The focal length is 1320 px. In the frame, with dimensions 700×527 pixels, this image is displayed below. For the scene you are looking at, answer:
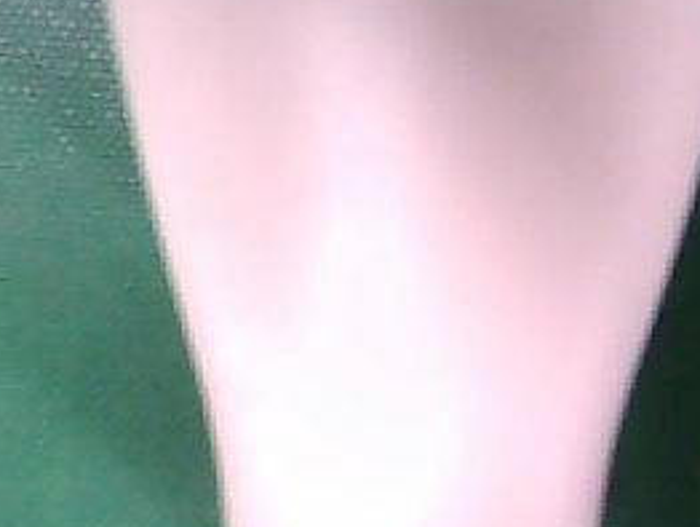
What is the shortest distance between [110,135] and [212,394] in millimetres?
76

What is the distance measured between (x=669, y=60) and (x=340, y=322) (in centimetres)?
2.7

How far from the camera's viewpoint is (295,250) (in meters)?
0.082

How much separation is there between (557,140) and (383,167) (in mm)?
11

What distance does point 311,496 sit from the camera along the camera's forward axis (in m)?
0.085

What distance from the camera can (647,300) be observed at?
8.9 centimetres

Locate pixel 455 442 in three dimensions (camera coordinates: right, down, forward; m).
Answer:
(0.007, 0.011, 0.083)

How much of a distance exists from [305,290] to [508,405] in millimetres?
15

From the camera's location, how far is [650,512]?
17.6cm

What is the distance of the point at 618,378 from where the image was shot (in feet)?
0.290

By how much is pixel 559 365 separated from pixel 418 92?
20 millimetres

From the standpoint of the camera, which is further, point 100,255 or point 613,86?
point 100,255

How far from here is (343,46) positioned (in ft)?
0.256

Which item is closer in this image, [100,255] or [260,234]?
[260,234]

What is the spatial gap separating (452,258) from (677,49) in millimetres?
20

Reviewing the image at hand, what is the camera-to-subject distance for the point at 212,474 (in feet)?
0.552

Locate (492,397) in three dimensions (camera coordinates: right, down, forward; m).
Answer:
(0.009, 0.008, 0.082)

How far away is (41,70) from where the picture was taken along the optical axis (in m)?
0.156

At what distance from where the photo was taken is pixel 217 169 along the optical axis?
0.274 feet

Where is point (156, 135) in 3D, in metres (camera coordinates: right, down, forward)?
(-0.012, -0.008, 0.086)
